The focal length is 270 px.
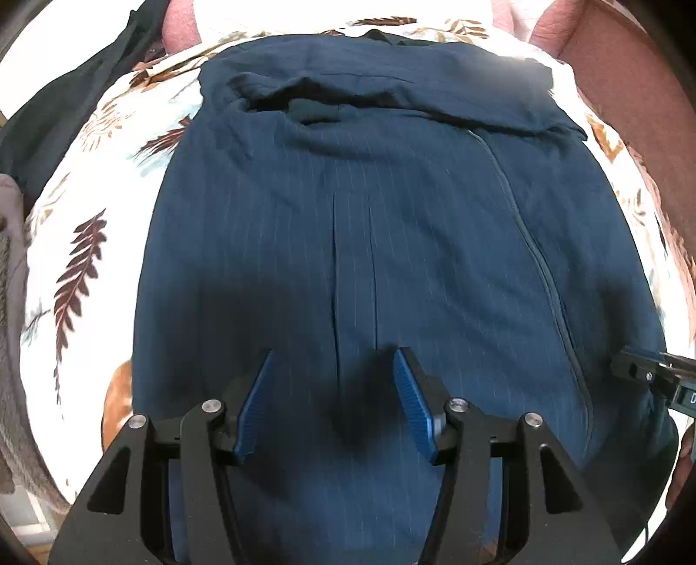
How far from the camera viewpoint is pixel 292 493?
10.6 cm

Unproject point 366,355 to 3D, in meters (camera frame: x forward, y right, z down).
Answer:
(0.132, 0.015, 0.034)

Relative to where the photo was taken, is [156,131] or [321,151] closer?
[321,151]

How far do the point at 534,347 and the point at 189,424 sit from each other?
17.3 cm

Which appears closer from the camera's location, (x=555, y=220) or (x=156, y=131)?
(x=555, y=220)

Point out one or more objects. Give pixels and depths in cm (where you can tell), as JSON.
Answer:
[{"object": "rumpled band", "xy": [392, 78]}, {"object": "black cloth", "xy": [65, 109]}, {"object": "leaf-patterned blanket", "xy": [83, 244]}, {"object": "dark navy pinstriped garment", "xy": [392, 217], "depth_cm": 15.9}]

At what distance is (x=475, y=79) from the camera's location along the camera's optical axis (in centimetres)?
21.5

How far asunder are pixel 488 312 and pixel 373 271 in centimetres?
7.2

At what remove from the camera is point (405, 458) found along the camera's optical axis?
0.368ft

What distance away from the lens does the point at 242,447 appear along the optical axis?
0.07 m

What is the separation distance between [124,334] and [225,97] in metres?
0.22

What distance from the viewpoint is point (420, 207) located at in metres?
0.16

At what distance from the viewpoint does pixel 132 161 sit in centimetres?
21.1

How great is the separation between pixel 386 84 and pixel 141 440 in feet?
0.92

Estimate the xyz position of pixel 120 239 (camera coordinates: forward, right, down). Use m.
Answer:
(0.174, -0.187, -0.041)

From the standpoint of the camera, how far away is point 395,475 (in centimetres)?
10.9

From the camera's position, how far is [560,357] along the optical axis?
119mm

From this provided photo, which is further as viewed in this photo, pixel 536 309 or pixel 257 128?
pixel 257 128
